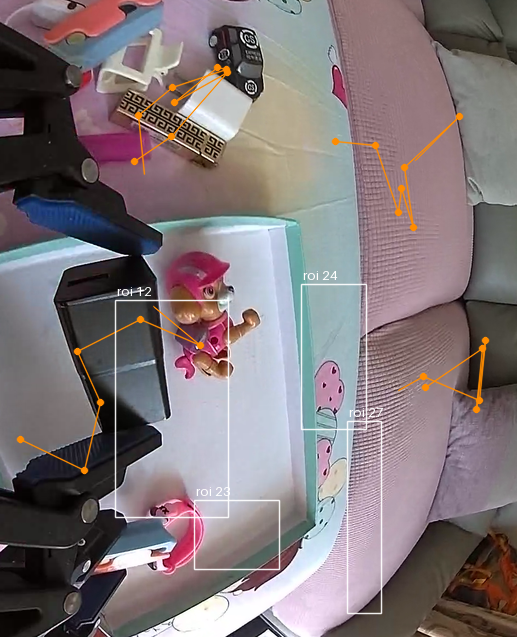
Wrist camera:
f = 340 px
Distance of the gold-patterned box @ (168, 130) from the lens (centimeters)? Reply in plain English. Estimated at 18.4 centimeters.
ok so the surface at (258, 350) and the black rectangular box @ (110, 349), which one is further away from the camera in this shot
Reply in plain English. It would be the surface at (258, 350).
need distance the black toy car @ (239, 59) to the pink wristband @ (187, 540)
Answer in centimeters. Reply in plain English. The distance is about 37.5 centimeters.
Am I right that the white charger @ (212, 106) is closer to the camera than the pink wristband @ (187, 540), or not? yes
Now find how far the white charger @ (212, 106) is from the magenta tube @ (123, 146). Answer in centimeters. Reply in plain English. The distance is about 6.4 centimeters.
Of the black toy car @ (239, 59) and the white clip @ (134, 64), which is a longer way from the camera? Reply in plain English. The black toy car sits farther back.
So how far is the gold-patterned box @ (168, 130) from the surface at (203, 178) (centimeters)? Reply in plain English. It comes to 4.4 centimeters.
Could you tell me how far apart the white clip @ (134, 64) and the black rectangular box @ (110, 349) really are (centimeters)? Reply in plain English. About 19.2 centimeters apart.
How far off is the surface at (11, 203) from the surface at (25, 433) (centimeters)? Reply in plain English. My estimate is 13.3 centimeters.
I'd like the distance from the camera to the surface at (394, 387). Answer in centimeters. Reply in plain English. Approximately 45.3 centimeters.
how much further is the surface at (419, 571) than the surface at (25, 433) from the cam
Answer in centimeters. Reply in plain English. The surface at (419, 571) is farther by 55.0 centimeters.
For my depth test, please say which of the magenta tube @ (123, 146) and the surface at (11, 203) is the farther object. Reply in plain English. I think the magenta tube @ (123, 146).
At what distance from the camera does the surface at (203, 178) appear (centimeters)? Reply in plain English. 21.7 centimeters or so.
